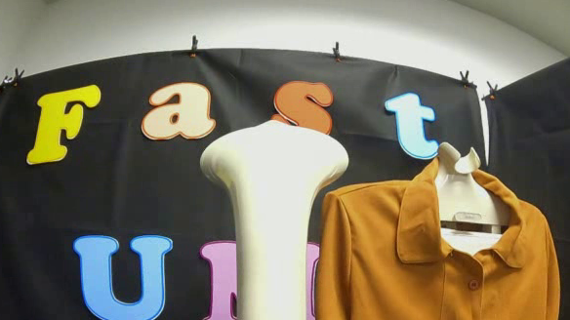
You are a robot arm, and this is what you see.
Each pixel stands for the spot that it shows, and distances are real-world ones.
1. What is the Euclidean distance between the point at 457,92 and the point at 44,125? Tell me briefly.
It's about 1598mm.
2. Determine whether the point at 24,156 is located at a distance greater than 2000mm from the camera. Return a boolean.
false
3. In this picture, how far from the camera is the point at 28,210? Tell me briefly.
Depth: 813mm.
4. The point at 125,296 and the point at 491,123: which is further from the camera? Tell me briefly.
The farther one is the point at 491,123.
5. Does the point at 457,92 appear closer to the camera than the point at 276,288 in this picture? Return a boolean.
false
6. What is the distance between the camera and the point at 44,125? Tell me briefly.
The camera is 914mm from the point at 44,125.
